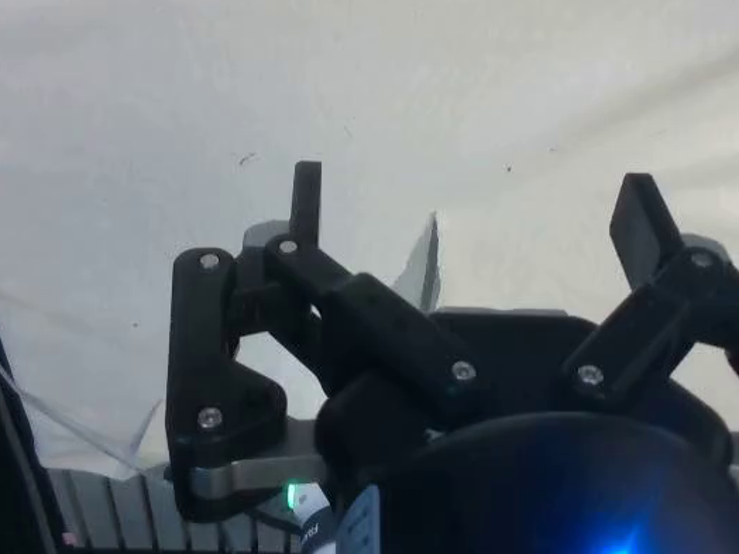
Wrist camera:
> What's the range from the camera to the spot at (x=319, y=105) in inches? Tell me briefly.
Close to 24.0in.
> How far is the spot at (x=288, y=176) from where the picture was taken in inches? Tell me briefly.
Roughly 25.6in from the viewpoint.
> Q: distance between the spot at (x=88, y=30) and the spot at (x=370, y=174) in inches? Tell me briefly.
I get 8.6in.
